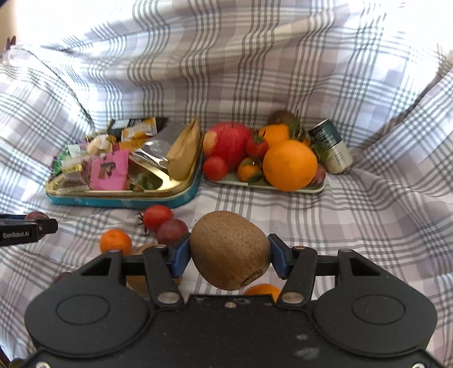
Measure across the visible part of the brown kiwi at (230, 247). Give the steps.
True size ≈ 4.3 cm
Opposite edges: (197, 269), (259, 228)
Apparent size = √((259 − 197)² + (269 − 228)²) = 74 px
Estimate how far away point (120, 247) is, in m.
0.207
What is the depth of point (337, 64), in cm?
27.6
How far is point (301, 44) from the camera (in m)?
0.273
